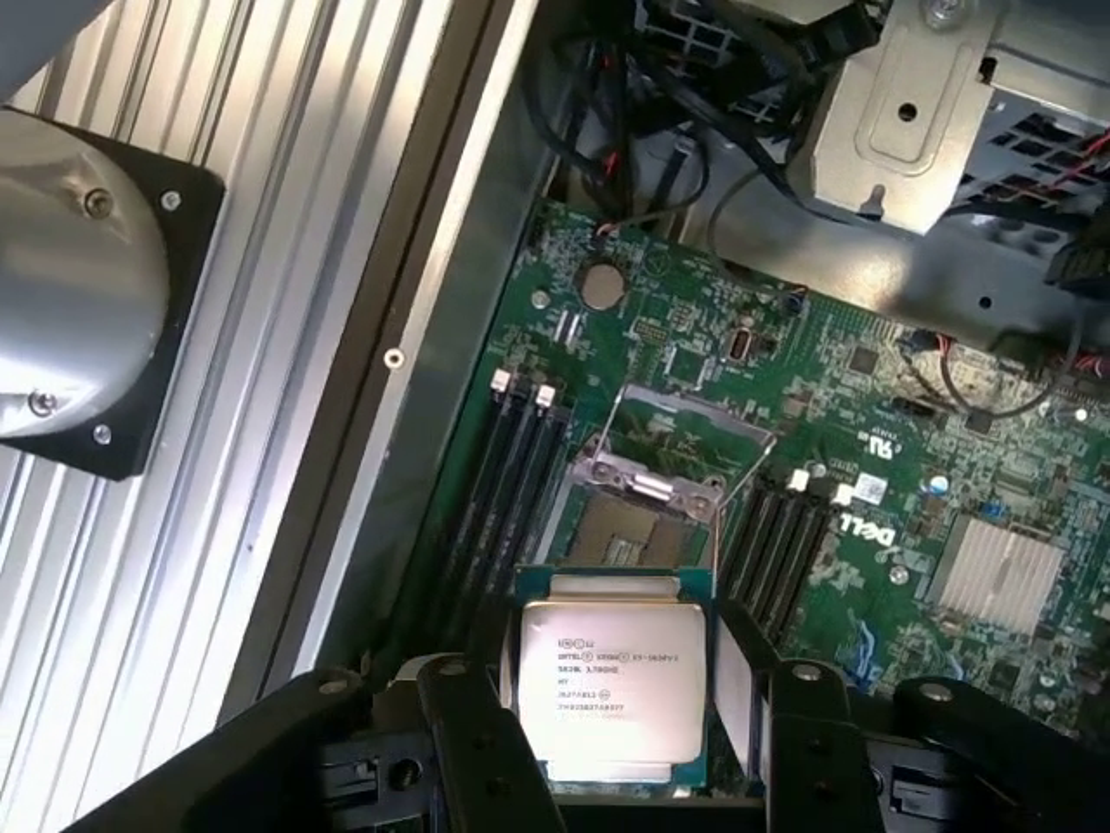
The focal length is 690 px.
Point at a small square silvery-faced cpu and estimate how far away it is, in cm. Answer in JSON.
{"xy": [611, 695], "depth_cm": 13.6}
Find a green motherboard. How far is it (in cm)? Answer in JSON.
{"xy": [933, 490], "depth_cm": 29.7}
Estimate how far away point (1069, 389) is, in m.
0.297
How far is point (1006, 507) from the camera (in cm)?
30.2
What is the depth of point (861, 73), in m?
0.219
